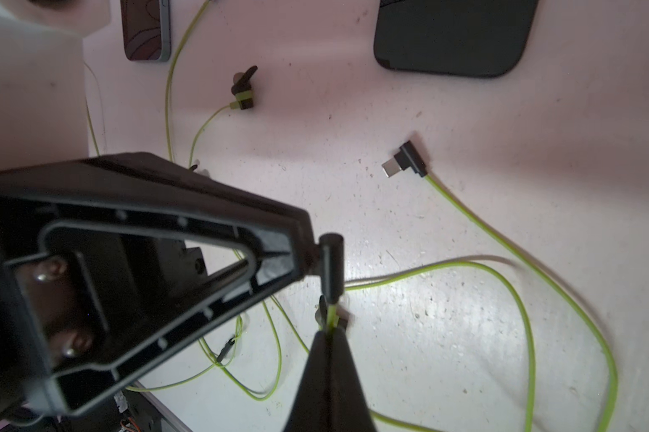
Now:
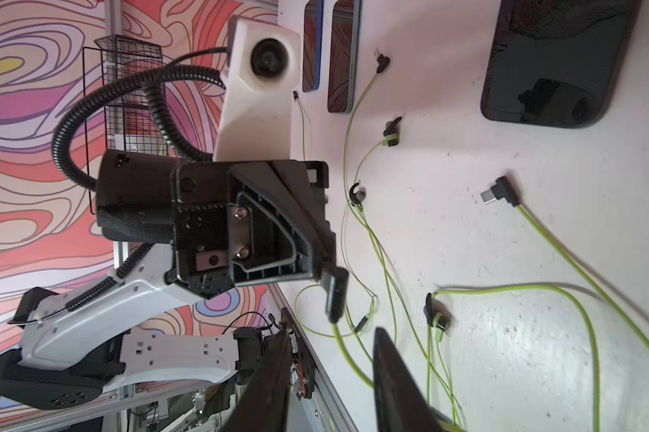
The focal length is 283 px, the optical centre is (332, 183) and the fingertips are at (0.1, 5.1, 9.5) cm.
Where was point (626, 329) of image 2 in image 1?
[546, 290]
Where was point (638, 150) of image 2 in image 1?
[555, 102]
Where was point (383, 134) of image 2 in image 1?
[231, 91]
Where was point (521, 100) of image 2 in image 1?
[423, 43]
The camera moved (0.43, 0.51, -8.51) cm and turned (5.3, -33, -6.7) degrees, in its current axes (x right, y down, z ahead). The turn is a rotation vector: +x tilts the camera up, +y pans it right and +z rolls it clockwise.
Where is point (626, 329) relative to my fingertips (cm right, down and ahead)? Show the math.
Match in image 1: (546, 290)
Lens distortion: small
Without the rotation = (546, 290) rotated by (-5.3, 33, 6.7) degrees = (1121, 578)
Shift in x = 1121 − 626 = 495 px
Pixels from centre = 1121 − 332 = 789 px
Depth = (focal length × move right − pixels from centre × move ahead) / shift = (283 × 0.43 − 789 × (-8.51)) / 495 = (121.69 − (-6714.39)) / 495 = 6836.08 / 495 = 13.8 cm
Right of the camera ≈ 14.4 cm
Down from the camera ≈ 6.7 cm
Offset = (right, down, depth) − fingertips = (14.4, 6.7, 13.8) − (0.1, 5.1, 9.5) = (14.3, 1.6, 4.3) cm
Between the fingers? no
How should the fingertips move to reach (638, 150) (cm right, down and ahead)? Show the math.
Match in image 1: (555, 102)
Lens distortion: small
Without the rotation = (555, 102) rotated by (-5.3, 33, 6.7) degrees = (1165, 118)
Shift in x = 1165 − 638 = 527 px
Pixels from centre = 1165 − 332 = 833 px
Depth = (focal length × move right − pixels from centre × move ahead) / shift = (283 × 0.43 − 833 × (-8.51)) / 527 = (121.69 − (-7088.83)) / 527 = 7210.52 / 527 = 13.7 cm
Right of the camera = (x − centre x) × depth / focal length = (638 − 332) × 13.7 / 283 = 14.8 cm
Down from the camera = (y − centre y) × depth / focal length = (150 − 183) × 13.7 / 283 = -1.6 cm
Offset = (right, down, depth) − fingertips = (14.8, -1.6, 13.7) − (0.1, 5.1, 9.5) = (14.7, -6.7, 4.2) cm
Between the fingers? no
